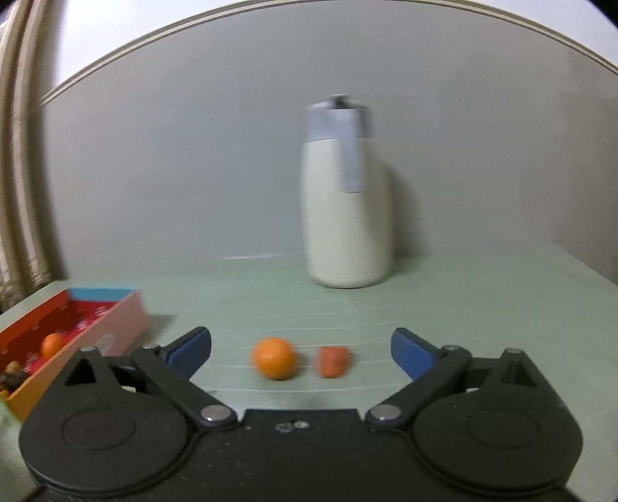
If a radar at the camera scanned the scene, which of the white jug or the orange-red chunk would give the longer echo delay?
the white jug
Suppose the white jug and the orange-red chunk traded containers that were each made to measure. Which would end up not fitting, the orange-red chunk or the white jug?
the white jug
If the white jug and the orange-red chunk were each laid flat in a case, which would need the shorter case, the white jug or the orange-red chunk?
the orange-red chunk
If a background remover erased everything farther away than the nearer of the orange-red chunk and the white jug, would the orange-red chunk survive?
yes
